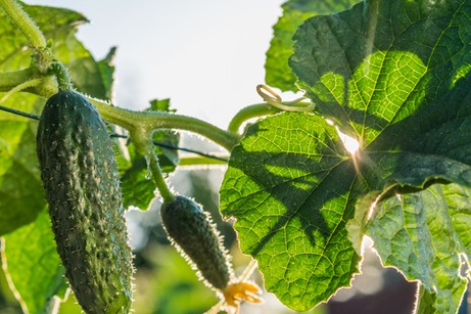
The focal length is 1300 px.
Operator: The hanging cucumber near <86, 206> — depth?
Robot: 0.523 m
Operator: distance from camera to the large green leaf near <294, 206>?
Robot: 0.584 m
Operator: Tell me how far into the scene the surface at <325, 247> sits, measured from the camera.
Robot: 0.588 m
Operator: From this vantage point, how far off is the surface at <32, 263>?
Robot: 0.749 m
Operator: If I'm looking through this camera, how far away is the surface at <420, 15>?
Robot: 0.560 m
Operator: Estimate the camera's range to the surface at <343, 40>.
Robot: 0.574 m
